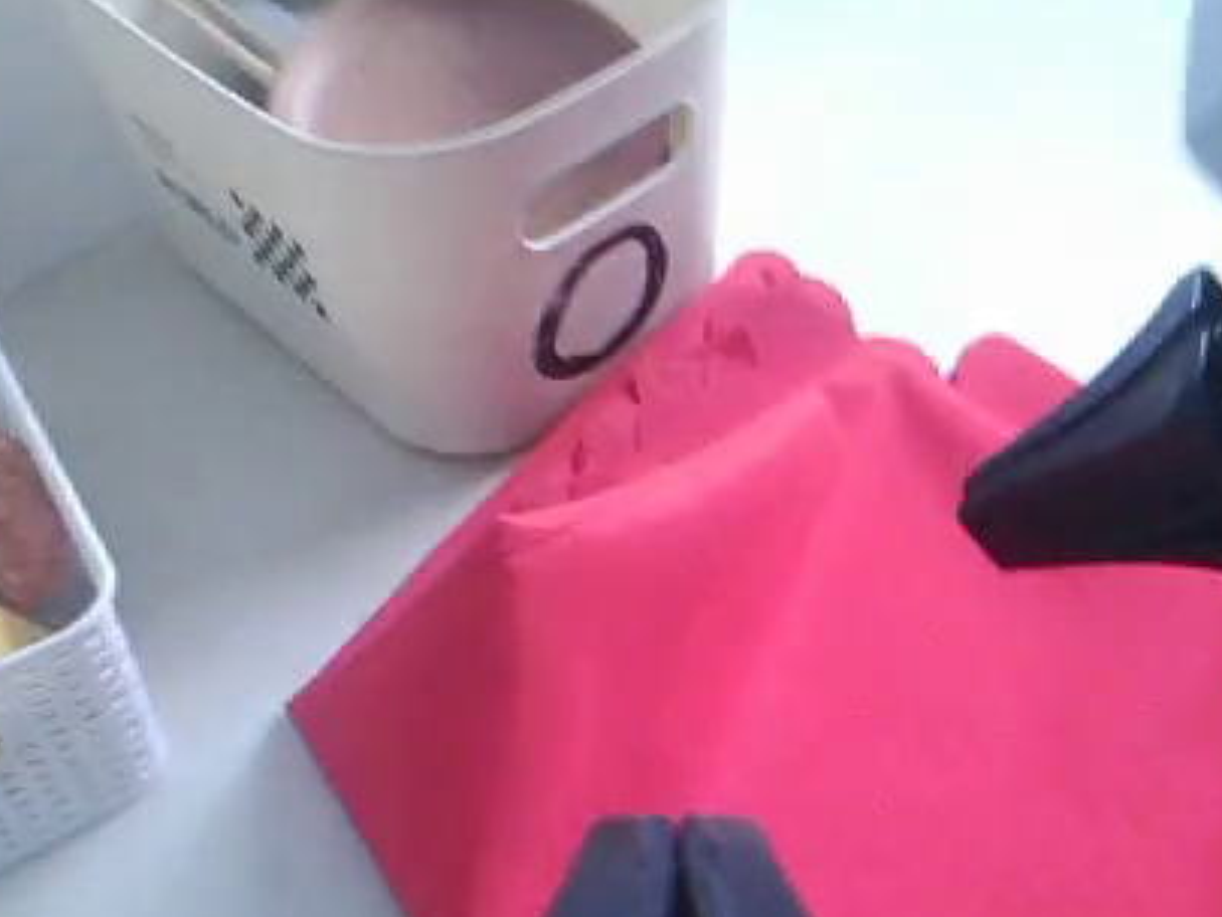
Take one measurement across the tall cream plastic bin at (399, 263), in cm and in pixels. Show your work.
Actual span ~ 22.3 cm
Edges: (146, 162), (716, 162)
Span in pixels = 716 - 146 = 570 px
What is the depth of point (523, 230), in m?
0.500
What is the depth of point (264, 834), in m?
0.461
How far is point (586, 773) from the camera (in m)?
0.449
